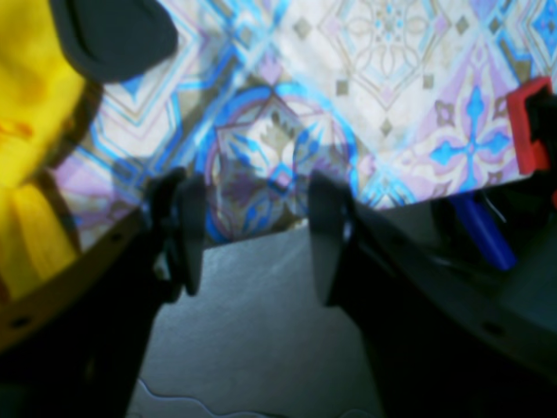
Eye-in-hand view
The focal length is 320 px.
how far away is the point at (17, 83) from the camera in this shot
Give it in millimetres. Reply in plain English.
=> The distance between the lens and the point at (17, 83) is 97 mm.
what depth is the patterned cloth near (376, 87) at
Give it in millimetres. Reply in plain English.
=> The z-distance from the camera to the patterned cloth near (376, 87) is 167 mm.
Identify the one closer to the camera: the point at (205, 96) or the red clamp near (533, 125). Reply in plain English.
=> Of the two, the point at (205, 96) and the red clamp near (533, 125), the one nearest the camera is the point at (205, 96).
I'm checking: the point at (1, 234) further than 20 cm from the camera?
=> No
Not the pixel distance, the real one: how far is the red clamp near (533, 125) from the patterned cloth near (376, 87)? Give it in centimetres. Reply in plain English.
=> The Euclidean distance from the red clamp near (533, 125) to the patterned cloth near (376, 87) measures 11 cm.
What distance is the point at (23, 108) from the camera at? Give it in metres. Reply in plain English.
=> From the viewpoint of this photo, the point at (23, 108) is 0.10 m away.
